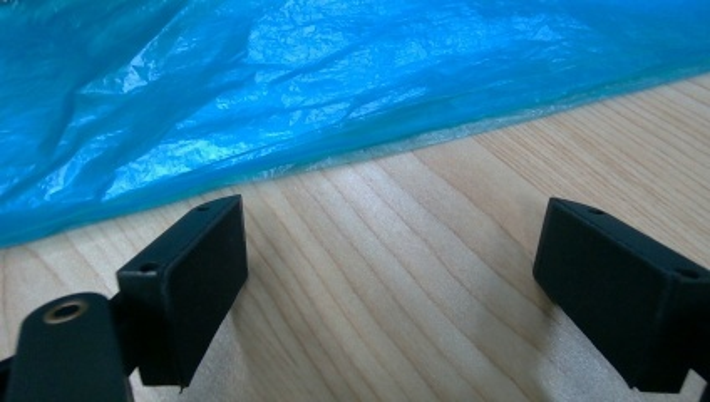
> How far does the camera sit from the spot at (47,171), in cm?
13.7 centimetres
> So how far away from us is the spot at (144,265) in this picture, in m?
0.064 metres
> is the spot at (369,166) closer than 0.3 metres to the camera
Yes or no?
yes
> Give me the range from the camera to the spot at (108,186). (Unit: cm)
13.5 centimetres
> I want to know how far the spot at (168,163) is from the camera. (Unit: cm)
13.9 centimetres
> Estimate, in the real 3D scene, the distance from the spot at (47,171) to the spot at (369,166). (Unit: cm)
12.2 centimetres
